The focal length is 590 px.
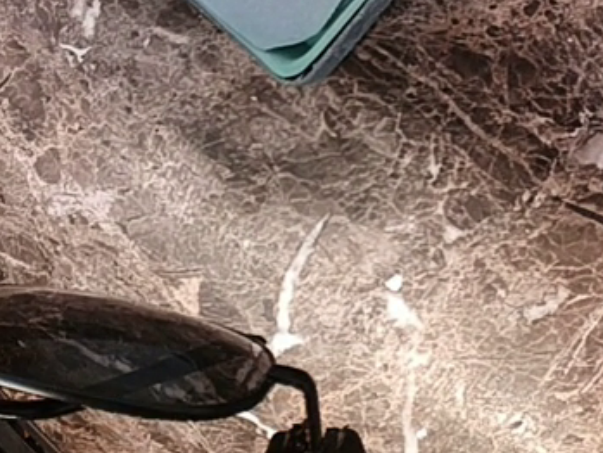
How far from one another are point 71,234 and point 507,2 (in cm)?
19.1

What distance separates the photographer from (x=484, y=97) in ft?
0.554

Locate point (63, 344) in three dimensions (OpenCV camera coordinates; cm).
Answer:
(-2.9, 1.5, 6.8)

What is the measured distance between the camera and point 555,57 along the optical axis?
0.159m

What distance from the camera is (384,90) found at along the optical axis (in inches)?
7.10

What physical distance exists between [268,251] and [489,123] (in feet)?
0.282

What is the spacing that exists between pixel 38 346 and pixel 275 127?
0.140 meters

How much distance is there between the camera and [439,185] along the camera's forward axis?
17.9 centimetres

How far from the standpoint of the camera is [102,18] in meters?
0.216

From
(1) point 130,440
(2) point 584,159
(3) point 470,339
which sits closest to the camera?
(2) point 584,159

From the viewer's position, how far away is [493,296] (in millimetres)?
179

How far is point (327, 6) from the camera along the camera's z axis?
6.77 inches

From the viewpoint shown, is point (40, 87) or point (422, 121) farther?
point (40, 87)

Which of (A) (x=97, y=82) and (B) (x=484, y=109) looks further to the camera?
(A) (x=97, y=82)

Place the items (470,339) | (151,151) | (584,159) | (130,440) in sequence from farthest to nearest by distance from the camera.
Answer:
(130,440), (151,151), (470,339), (584,159)

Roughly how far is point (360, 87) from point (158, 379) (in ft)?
0.442

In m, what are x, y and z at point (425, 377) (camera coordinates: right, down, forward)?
(0.041, 0.051, 0.191)

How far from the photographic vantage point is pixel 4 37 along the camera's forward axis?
9.44 inches

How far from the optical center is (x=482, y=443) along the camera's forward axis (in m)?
0.188

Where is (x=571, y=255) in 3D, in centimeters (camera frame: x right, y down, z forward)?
(8.1, 1.0, 16.7)

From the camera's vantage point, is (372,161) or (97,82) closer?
(372,161)

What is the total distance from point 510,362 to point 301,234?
81 millimetres

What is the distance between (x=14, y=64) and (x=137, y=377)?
22.2 cm
